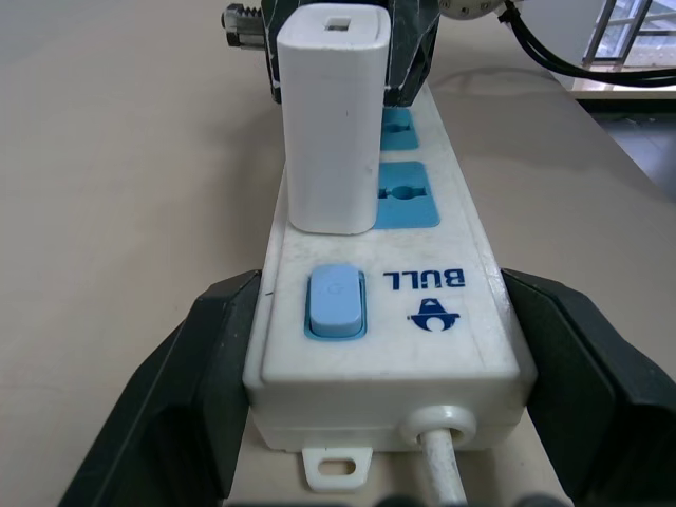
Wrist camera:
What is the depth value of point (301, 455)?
approximately 9.9cm
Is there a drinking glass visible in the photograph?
No, there is not.
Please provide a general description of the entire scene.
A white power strip with blue sockets lies on a plain, light-coloured surface, positioned between two dark gripper fingers in the foreground. A white adapter stands upright on the strip, with a dark mechanical gripper immediately behind it. Black cables and part of a window are visible towards the upper right.
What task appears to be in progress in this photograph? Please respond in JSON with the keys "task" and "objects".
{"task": "inserting or removing a plug-in adapter at a power strip", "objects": ["white adapter", "power strip", "robotic grippers"]}
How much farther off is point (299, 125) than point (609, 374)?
approximately 2.9cm
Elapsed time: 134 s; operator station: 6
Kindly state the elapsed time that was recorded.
134 s
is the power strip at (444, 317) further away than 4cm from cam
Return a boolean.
true
